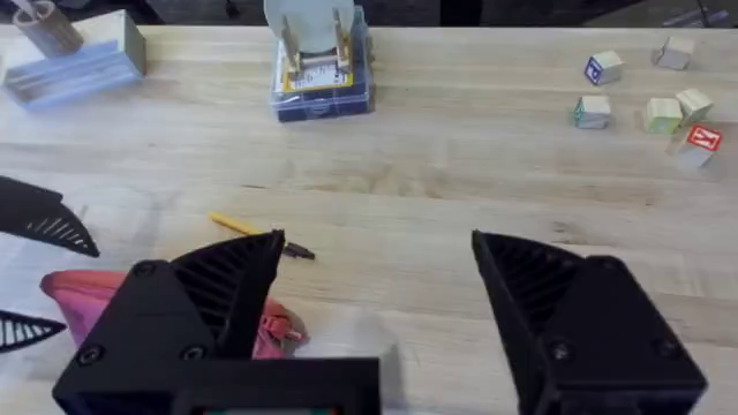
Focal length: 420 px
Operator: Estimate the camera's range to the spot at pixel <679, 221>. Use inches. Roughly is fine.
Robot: 18 in from the camera.
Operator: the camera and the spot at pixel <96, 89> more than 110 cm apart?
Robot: No
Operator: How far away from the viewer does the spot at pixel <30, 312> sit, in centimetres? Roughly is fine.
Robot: The depth is 47 cm.
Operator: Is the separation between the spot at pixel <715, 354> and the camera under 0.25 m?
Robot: No
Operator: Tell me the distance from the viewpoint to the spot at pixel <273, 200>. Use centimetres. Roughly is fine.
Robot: Approximately 52 cm.
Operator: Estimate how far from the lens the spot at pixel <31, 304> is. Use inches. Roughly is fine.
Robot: Maybe 19 in.
